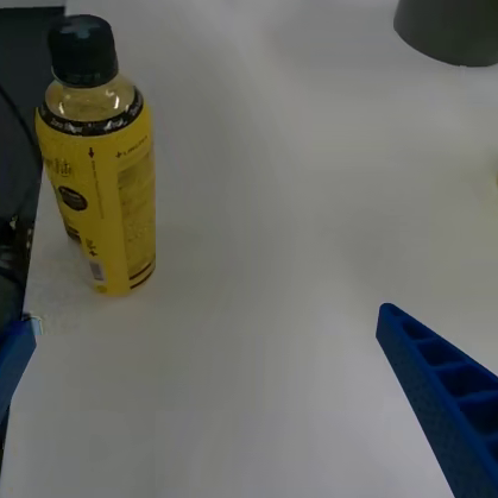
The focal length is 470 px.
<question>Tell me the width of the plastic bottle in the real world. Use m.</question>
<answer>approximately 0.059 meters</answer>
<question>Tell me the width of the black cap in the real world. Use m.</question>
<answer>approximately 0.030 meters</answer>
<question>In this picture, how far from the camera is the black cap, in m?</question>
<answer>approximately 0.212 meters</answer>
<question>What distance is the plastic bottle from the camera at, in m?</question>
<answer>approximately 0.237 meters</answer>
